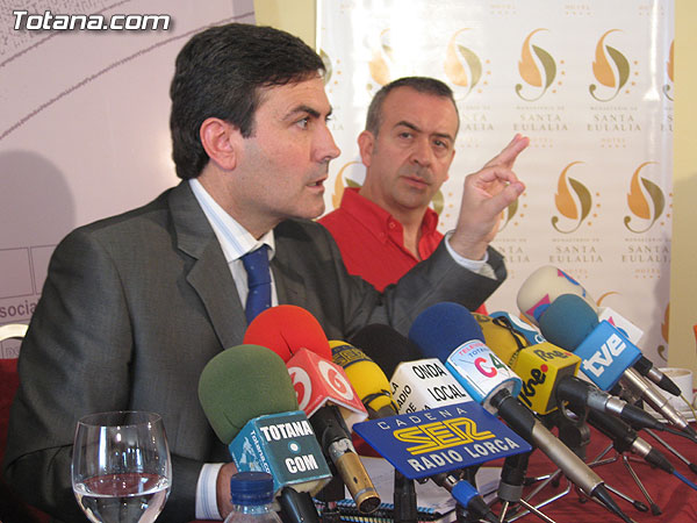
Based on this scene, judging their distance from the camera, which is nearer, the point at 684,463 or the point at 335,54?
the point at 684,463

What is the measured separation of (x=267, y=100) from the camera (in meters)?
1.63

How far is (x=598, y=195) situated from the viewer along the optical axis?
340cm

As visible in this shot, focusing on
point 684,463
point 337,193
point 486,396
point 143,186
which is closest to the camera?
point 486,396

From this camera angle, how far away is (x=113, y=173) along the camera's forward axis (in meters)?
2.68

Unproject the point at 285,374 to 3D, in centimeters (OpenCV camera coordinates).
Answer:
(-8, 14, 90)

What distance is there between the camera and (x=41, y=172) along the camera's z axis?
253cm

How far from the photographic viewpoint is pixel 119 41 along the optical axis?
2680 mm

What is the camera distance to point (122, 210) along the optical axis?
8.83 ft

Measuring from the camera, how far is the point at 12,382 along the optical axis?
4.98 ft

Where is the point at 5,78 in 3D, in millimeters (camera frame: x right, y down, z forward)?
(-1160, -618, 2475)

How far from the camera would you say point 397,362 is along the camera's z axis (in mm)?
1173

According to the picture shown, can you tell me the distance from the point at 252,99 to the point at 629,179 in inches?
92.2

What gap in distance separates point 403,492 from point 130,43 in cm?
230

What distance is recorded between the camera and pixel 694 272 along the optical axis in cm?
363

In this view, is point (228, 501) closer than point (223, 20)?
Yes

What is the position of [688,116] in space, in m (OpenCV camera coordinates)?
(1.66, -0.71, 3.58)

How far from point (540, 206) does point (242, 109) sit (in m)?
2.08

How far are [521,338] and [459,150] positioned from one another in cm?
214

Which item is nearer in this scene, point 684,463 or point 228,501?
point 228,501

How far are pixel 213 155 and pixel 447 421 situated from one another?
971 millimetres

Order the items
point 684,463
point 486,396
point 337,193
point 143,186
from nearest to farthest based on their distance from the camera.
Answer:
point 486,396 → point 684,463 → point 143,186 → point 337,193

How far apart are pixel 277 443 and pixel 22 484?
0.68 metres
